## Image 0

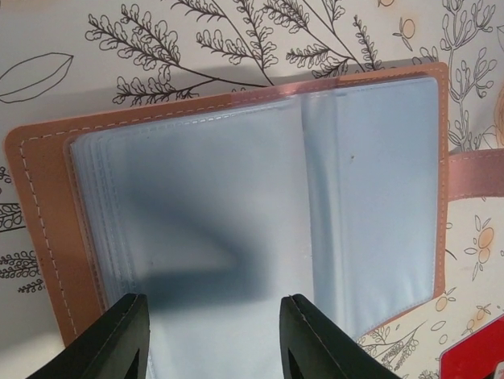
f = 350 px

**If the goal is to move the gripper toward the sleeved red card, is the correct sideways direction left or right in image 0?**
Right.

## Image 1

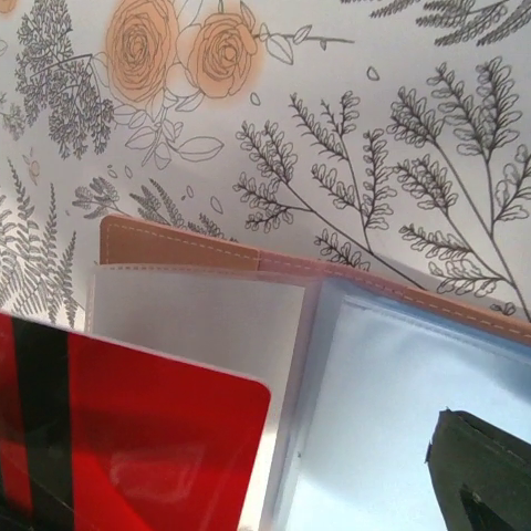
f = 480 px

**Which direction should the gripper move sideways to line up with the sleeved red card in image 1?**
Left.

